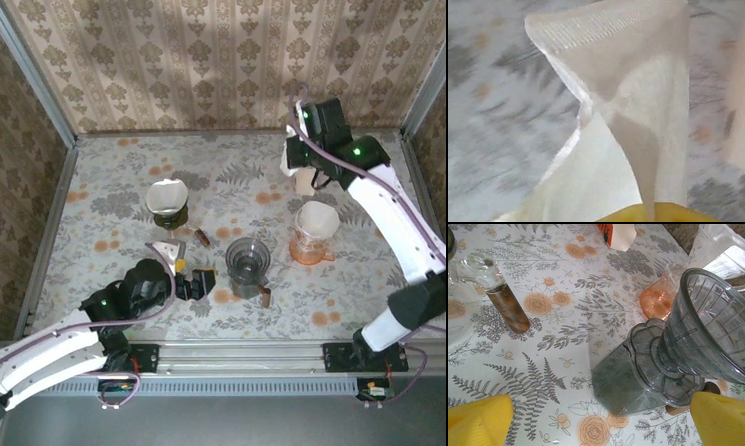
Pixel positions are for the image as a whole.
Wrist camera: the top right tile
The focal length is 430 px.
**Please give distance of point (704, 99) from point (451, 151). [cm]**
The distance is about 25.5 centimeters.

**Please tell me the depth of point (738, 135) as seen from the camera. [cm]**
Somewhere near 35.5 centimeters.

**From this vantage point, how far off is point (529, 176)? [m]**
Roughly 0.426 meters from the viewpoint.

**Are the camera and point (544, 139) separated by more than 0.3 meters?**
Yes

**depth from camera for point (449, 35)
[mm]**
That's 486 millimeters.

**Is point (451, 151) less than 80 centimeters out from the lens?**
Yes

